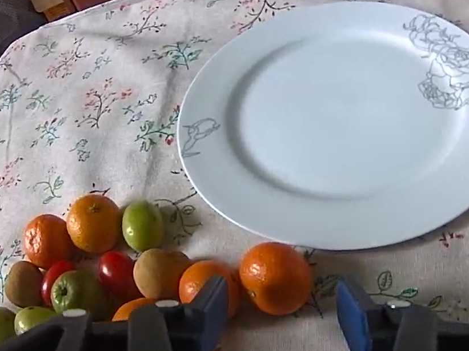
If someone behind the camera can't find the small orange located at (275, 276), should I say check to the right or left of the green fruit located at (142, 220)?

right

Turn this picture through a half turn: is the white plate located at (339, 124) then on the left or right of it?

left

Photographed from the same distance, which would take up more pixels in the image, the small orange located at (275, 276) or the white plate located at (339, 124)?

the white plate

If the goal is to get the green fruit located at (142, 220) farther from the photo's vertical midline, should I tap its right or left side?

right

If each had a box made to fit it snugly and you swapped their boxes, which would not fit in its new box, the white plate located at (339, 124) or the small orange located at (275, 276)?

the white plate

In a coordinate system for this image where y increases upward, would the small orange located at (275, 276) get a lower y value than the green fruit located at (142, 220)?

yes

